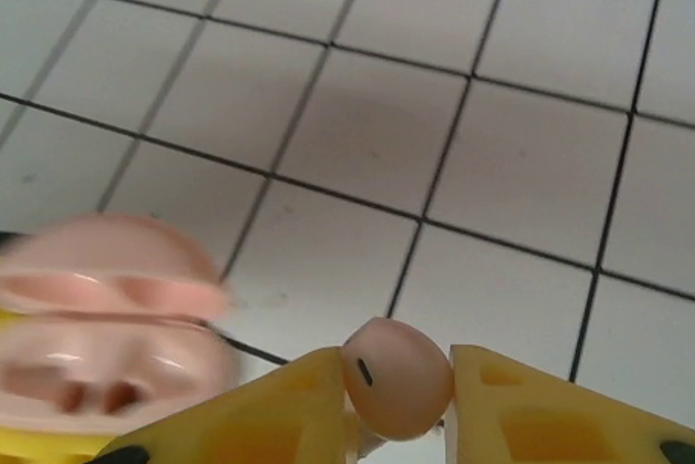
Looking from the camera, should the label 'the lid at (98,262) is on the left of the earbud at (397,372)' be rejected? no
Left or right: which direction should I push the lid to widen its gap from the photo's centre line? left
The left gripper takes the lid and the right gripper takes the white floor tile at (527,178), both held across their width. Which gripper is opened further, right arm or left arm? right arm
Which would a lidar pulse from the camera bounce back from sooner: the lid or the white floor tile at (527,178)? the lid
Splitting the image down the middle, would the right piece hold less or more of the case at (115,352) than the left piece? less
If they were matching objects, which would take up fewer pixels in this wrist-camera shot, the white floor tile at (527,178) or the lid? the white floor tile
